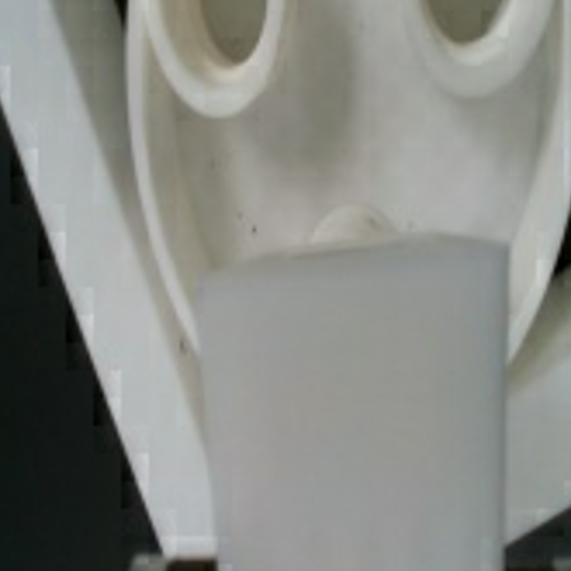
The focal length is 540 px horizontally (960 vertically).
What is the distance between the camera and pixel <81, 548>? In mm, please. 197 millimetres
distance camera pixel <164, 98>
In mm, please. 142 millimetres
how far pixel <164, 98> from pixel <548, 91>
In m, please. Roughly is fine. 0.09 metres
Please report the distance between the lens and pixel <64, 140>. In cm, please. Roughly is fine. 14 centimetres
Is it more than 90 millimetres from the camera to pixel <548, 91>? yes
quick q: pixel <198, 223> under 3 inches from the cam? no
